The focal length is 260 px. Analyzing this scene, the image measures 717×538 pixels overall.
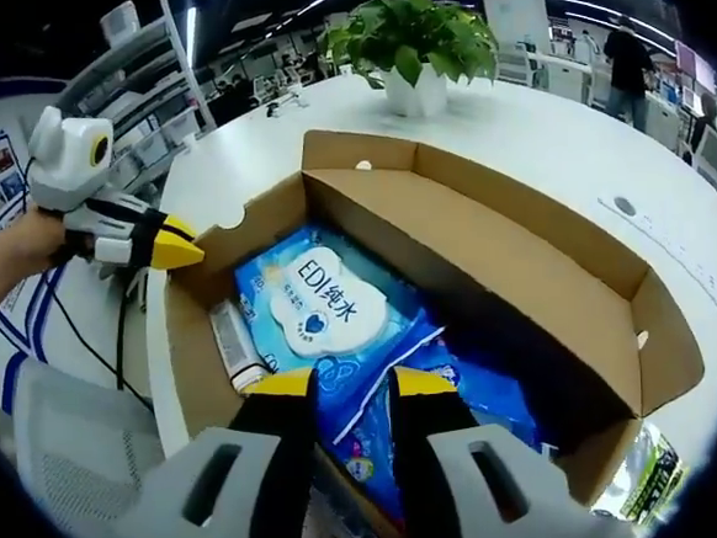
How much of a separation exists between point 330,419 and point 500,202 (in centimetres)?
23.8

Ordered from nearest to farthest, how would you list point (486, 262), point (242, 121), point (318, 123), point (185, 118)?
point (486, 262) < point (318, 123) < point (242, 121) < point (185, 118)

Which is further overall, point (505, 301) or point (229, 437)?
point (505, 301)

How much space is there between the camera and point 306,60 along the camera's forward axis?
435.7cm

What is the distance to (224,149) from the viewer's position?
72.9 centimetres

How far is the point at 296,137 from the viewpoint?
0.57m

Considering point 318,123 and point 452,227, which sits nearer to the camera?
point 452,227

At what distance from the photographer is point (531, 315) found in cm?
9.1

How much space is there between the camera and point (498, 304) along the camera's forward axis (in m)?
0.10

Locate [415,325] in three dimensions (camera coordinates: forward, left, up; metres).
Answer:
(0.143, -0.032, -0.032)

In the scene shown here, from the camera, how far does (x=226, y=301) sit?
220 millimetres

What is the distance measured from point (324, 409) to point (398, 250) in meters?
0.10

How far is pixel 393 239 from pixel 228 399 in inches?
6.05

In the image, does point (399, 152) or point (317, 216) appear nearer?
point (317, 216)

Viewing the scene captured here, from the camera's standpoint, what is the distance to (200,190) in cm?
52.2

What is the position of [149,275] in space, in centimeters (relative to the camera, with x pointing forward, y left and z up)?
(34.1, 35.8, -1.6)

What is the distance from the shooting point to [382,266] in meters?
0.18

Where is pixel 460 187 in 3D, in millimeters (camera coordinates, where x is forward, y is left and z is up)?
(259, -112, 88)

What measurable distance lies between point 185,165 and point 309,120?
554 millimetres

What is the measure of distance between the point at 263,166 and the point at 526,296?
532mm

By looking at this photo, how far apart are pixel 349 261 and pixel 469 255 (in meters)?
0.10

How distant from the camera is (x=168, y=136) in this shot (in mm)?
1478

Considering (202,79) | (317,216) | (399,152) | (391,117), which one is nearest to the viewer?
(317,216)
